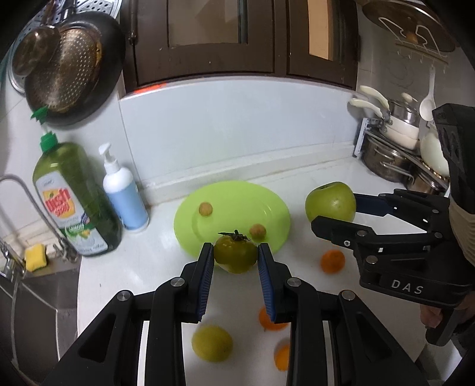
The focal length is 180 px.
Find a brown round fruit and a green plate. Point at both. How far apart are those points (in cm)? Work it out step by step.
Brown round fruit: at (205, 209), depth ≈ 34.5 cm
Green plate: at (241, 204), depth ≈ 38.2 cm
Difference across the image ≈ 7.1 cm
Depth difference = 38.2 - 34.5 = 3.7 cm
Total distance = sqrt(difference across the image^2 + depth difference^2) = sqrt(7.1^2 + 3.7^2) = 8.0 cm
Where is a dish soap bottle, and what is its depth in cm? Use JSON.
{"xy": [121, 189], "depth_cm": 26.1}
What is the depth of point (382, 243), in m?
0.081
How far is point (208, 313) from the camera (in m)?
0.218
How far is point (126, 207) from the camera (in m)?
0.284
